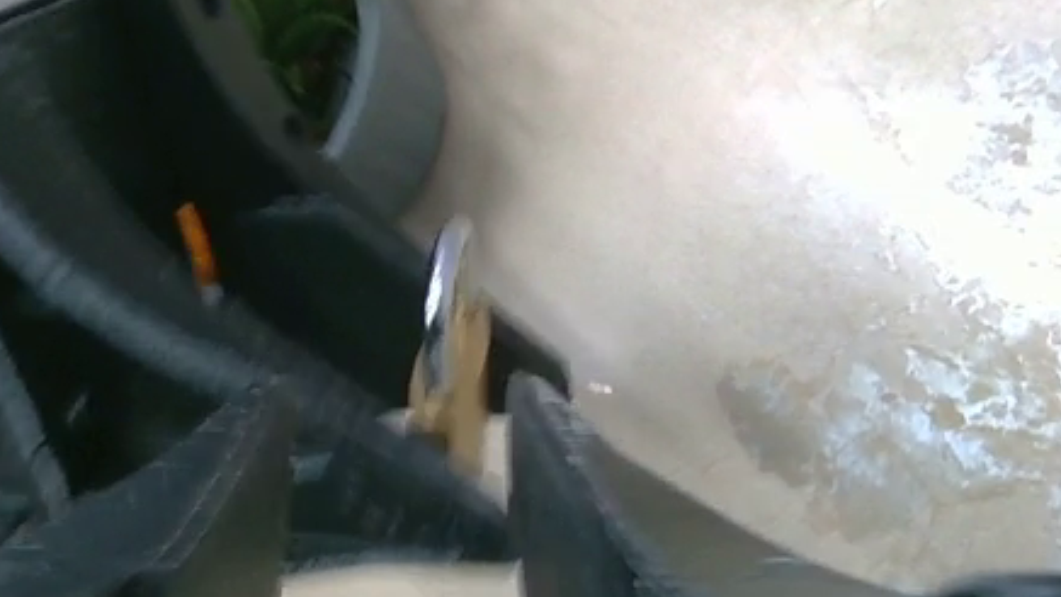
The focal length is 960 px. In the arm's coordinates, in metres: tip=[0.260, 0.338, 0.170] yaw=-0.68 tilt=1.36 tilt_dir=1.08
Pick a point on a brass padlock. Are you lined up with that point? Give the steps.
Brass padlock: pixel (447, 394)
Going straight down, the gripper lands at: (464, 419)
Gap right in the image ~ -0.003 m
Gap up in the image ~ 0.004 m
Image right, in the arm's axes = (cos(yaw), sin(yaw)) = (cos(-0.68), sin(-0.68)) = (0.778, -0.629)
Image up, in the arm's axes = (-sin(yaw), cos(yaw)) = (0.629, 0.778)
Move = gap right * image right + gap up * image up = -0.003 * (0.778, -0.629) + 0.004 * (0.629, 0.778) = (0.000, 0.005) m
Target = tip + move = (0.260, 0.338) + (0.000, 0.005) = (0.260, 0.343) m
Length of the move = sqrt(0.000**2 + 0.005**2) = 0.005 m
Lined up (within 0.02 m)? 0.005 < 0.02, so yes
